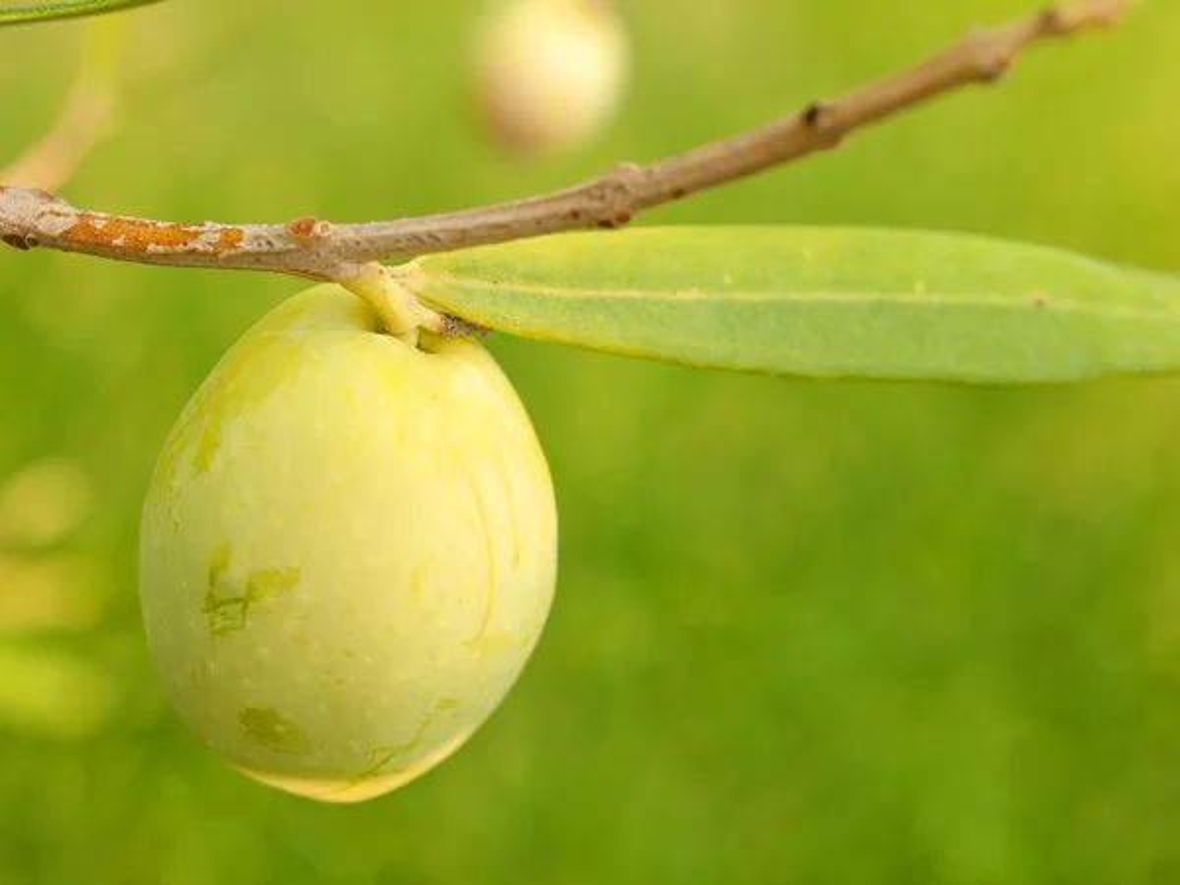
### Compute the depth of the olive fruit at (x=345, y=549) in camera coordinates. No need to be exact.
10 cm

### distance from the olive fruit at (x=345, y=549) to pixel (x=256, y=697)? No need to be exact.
1 cm

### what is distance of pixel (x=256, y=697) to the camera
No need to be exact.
11 cm

